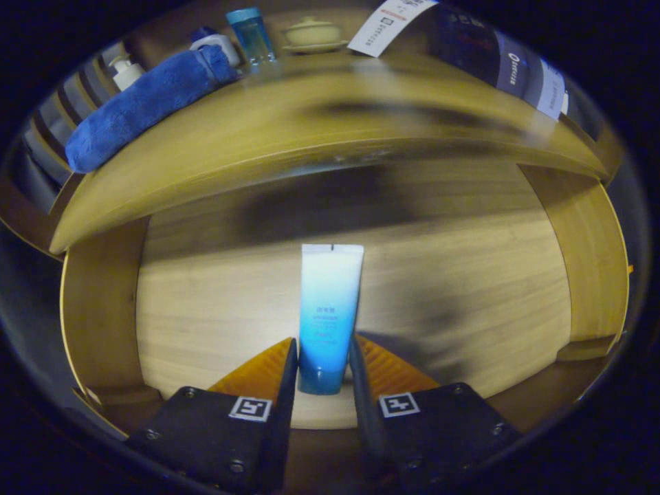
[INFO] pixel (197, 386) z-depth: 13.8 cm.
[INFO] Distance (pixel (367, 118), pixel (197, 386)): 25.7 cm.
[INFO] depth reading for pixel (323, 124): 9.1 cm.
[INFO] 3D distance between pixel (323, 124) and pixel (268, 226): 13.4 cm.
[INFO] pixel (409, 130) depth (from camera): 8.5 cm.
[INFO] pixel (367, 118)/pixel (476, 316) farther from lens: Pixel (476, 316).
[INFO] spatial distance pixel (409, 130) to pixel (510, 196): 22.2 cm.
